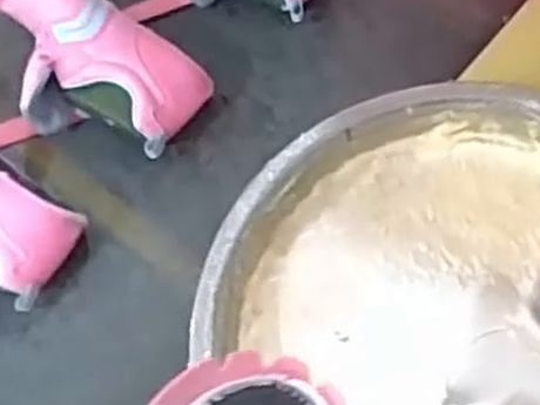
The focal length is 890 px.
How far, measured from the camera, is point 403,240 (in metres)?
0.624

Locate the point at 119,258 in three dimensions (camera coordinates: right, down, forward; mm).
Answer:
(-122, 46, 762)

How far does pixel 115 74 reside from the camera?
2.494ft

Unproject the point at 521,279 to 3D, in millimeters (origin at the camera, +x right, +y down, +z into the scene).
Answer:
(173, 54, 593)

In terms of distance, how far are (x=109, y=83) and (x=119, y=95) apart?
0.012 meters

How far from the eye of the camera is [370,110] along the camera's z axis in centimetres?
61.7

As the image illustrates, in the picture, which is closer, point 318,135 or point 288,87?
point 318,135

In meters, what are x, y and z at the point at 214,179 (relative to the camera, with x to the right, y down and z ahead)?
(-0.046, -0.020, 0.776)

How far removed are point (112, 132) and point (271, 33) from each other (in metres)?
0.169

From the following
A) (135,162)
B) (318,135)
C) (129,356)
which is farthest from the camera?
(135,162)

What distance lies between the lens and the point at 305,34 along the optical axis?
32.28 inches

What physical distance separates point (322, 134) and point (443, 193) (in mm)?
98

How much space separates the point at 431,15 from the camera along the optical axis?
2.630ft

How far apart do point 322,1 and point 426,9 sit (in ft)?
0.327

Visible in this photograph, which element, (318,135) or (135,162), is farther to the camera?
(135,162)

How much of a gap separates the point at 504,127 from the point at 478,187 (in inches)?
1.86

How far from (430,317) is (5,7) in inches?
19.71

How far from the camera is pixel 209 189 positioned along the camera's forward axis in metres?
0.773

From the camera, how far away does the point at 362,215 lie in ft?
2.092

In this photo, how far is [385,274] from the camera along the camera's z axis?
0.615 m

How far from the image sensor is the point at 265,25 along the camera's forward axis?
837mm

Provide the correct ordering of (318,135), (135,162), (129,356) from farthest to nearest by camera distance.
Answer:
(135,162) > (129,356) > (318,135)
